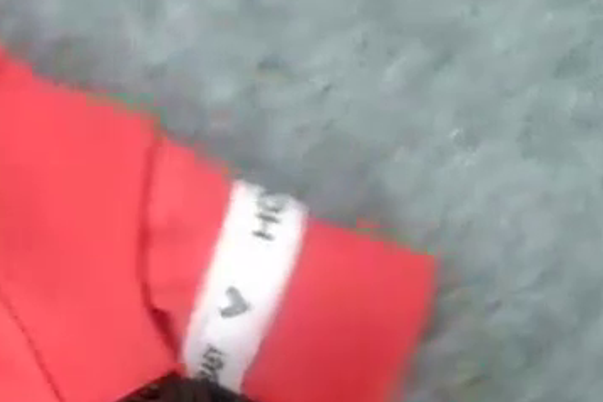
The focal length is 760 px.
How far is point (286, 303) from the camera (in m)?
0.117
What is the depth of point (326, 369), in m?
0.121
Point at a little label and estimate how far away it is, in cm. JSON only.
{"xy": [244, 286], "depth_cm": 11.6}
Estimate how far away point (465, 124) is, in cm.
10.7
